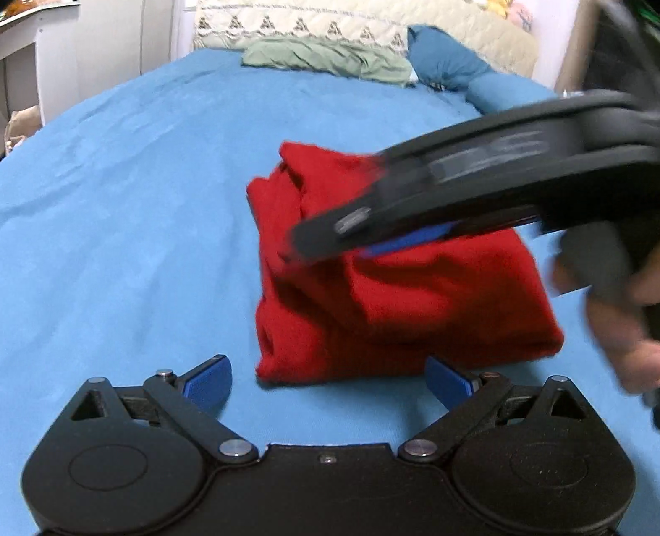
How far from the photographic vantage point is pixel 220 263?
0.659ft

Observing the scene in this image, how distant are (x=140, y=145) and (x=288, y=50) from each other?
0.842 metres

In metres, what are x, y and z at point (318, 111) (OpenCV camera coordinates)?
(-0.020, -0.277, 0.501)

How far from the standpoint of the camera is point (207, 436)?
63mm

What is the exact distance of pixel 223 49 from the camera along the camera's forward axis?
1.105m

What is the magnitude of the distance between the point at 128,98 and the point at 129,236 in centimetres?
48.3

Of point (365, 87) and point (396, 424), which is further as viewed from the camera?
point (365, 87)

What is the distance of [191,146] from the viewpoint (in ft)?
1.062

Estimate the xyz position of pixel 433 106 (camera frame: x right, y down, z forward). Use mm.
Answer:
(296, -470, 777)

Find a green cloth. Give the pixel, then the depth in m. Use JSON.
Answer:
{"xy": [328, 58], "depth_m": 0.913}

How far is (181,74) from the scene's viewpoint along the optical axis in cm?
62.9

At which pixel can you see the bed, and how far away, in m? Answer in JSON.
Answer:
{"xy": [122, 205], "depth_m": 0.227}

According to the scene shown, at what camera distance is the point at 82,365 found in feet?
0.410

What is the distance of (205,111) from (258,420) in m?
0.470

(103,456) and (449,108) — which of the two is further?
(449,108)

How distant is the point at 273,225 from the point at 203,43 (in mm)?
1459

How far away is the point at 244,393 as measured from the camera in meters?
0.145

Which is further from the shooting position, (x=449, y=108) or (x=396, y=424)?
(x=449, y=108)

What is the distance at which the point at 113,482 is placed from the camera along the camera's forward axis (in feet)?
0.129
